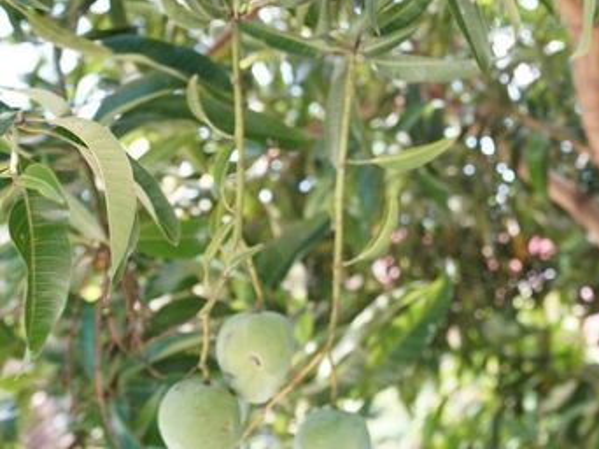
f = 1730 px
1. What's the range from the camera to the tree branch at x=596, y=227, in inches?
109.9 in
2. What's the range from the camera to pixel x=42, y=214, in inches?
53.2 in
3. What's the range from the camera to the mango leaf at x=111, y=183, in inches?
49.3 in
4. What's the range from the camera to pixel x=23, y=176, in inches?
50.5 in
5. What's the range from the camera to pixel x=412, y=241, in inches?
123.9 in
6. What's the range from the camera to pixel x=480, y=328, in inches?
129.6 in
